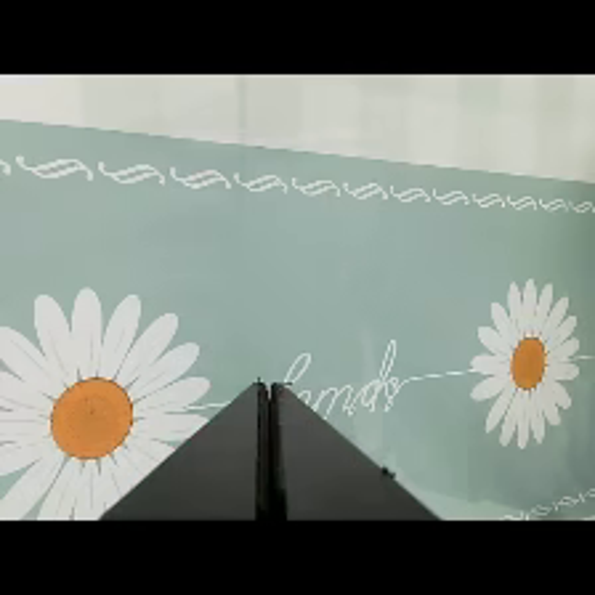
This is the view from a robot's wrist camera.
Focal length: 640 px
pixel (428, 274) distance from viewpoint:
400 mm.
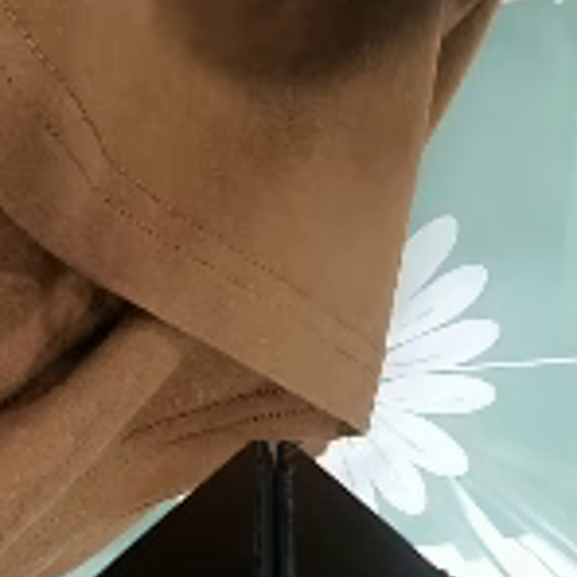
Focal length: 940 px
pixel (231, 368) distance from viewpoint:
266 mm.
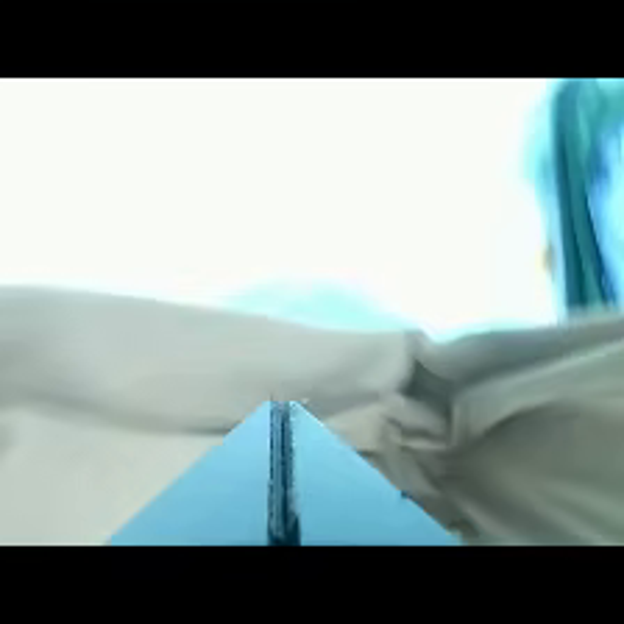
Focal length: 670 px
pixel (288, 229) distance from viewpoint:
402 mm.
